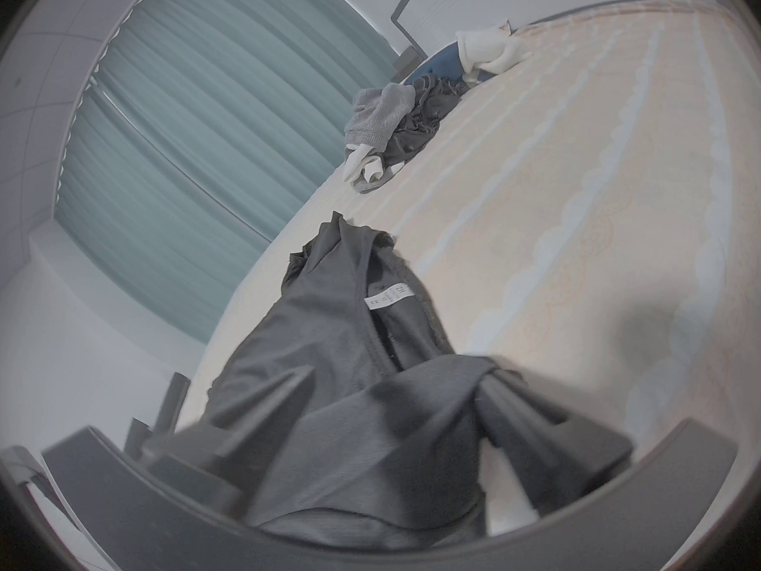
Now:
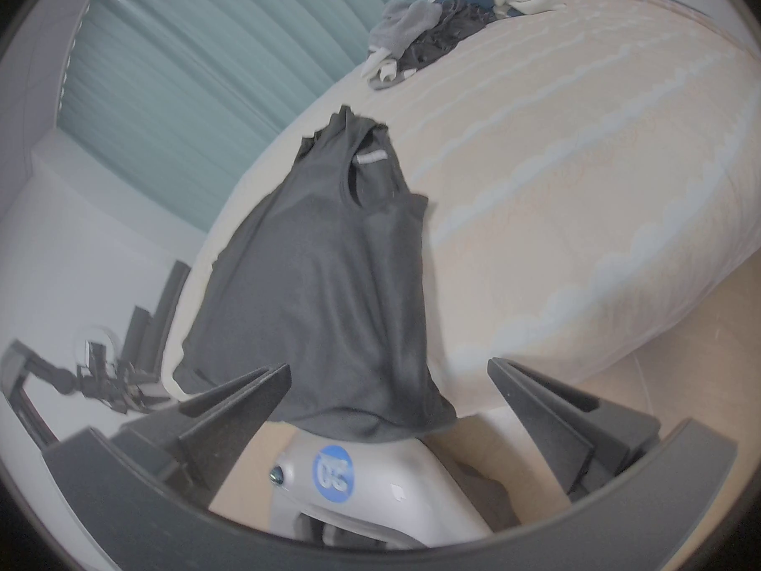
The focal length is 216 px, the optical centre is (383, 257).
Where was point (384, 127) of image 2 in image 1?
[388, 246]
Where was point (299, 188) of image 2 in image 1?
[288, 335]
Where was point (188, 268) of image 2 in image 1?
[187, 382]
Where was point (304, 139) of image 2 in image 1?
[292, 256]
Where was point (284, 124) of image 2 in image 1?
[275, 232]
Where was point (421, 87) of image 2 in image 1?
[420, 182]
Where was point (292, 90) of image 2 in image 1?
[279, 198]
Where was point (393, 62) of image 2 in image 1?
[377, 158]
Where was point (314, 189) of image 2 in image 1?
[307, 345]
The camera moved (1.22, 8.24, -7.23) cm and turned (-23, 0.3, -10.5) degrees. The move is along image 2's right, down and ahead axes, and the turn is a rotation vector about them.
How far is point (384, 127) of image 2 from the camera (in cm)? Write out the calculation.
In image 1: (388, 246)
Lens distortion: too large to triangulate
Estimated depth ≈ 26.7 cm
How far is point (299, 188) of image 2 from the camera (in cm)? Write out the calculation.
In image 1: (288, 335)
Lens distortion: too large to triangulate
Estimated depth ≈ 32.7 cm
